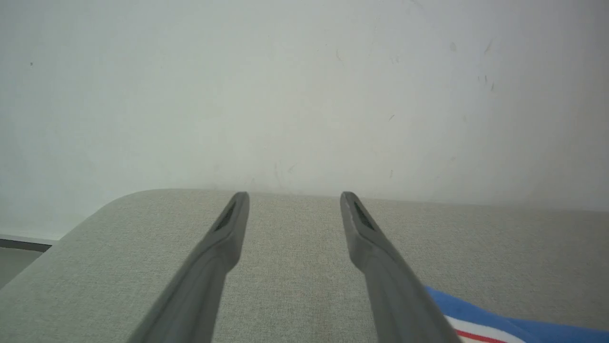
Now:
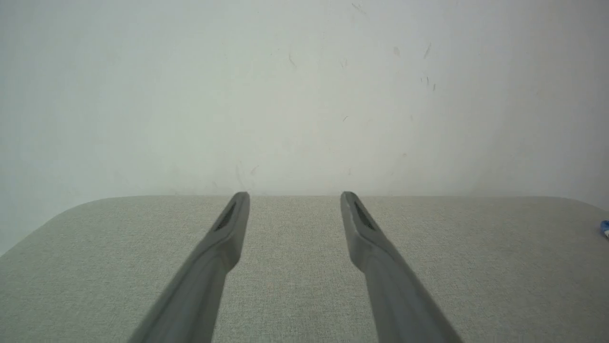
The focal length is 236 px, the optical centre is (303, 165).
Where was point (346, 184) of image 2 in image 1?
[386, 187]
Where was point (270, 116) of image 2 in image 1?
[312, 115]
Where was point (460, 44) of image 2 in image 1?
[524, 41]
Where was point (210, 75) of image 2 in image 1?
[254, 72]
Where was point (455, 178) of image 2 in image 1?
[507, 187]
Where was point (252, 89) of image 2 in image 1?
[296, 87]
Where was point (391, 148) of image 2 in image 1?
[439, 152]
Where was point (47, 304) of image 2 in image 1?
[103, 294]
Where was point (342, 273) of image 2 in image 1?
hidden
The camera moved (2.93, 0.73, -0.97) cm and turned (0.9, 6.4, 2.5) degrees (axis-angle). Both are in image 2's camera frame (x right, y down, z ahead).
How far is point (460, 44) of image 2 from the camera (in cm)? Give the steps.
In image 1: (524, 41)
Lens distortion: too large to triangulate
Depth ~ 45.3 cm
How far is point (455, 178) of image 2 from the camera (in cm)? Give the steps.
In image 1: (507, 187)
Lens distortion: too large to triangulate
Depth ~ 58.9 cm
